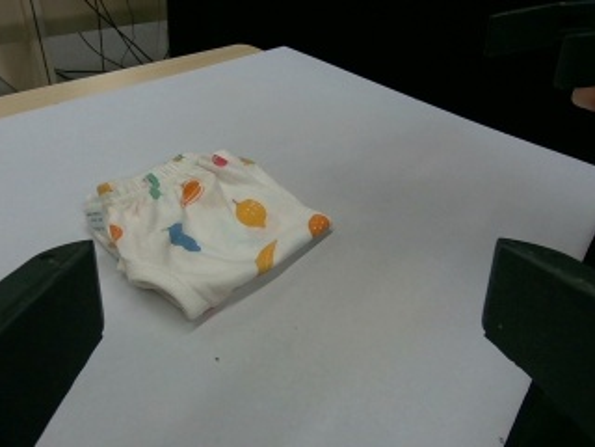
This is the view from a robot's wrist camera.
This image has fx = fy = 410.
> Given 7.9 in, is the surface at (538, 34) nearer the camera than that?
No
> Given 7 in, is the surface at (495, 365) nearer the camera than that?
No
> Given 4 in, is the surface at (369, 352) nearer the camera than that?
No
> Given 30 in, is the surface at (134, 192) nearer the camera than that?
Yes
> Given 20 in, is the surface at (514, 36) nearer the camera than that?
Yes
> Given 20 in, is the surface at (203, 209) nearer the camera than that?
Yes
